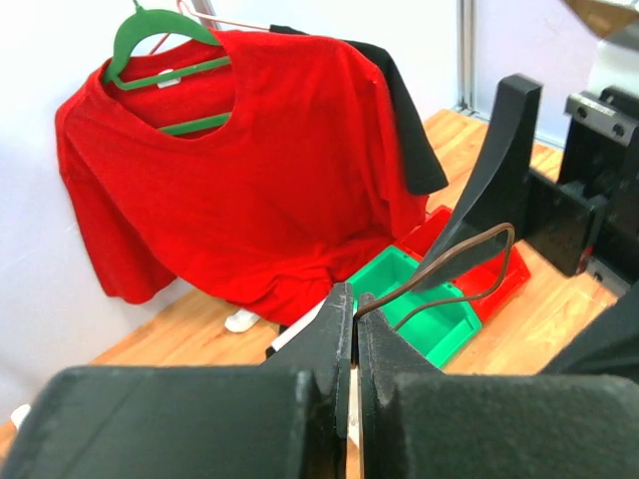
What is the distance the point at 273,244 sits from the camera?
0.724 meters

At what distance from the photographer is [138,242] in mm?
684

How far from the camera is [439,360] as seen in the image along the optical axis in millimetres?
577

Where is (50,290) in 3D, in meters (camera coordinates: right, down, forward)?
(-0.402, 0.076, 0.681)

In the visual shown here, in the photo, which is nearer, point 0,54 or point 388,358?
point 388,358

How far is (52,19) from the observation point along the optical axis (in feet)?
1.750

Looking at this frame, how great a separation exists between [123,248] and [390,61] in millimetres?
473

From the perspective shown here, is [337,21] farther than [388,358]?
Yes

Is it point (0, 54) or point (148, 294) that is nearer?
point (0, 54)

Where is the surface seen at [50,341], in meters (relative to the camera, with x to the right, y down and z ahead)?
(-0.425, 0.162, 0.719)

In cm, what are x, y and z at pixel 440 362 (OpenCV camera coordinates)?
(16.6, 16.8, 57.7)

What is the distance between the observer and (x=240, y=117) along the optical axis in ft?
1.687

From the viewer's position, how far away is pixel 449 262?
0.227 meters

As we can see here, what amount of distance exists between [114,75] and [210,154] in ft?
0.435

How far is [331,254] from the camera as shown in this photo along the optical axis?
0.732 metres

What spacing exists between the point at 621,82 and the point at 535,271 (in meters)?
0.567

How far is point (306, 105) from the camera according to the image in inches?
19.48

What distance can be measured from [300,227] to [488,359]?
34.8 centimetres

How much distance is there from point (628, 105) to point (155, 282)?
704mm

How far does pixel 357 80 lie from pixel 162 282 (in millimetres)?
482

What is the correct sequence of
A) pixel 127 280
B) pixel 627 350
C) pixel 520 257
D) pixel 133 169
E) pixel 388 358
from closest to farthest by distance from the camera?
pixel 388 358, pixel 627 350, pixel 133 169, pixel 520 257, pixel 127 280

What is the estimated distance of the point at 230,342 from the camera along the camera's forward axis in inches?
28.88

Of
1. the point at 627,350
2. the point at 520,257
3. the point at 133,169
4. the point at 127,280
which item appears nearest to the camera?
the point at 627,350
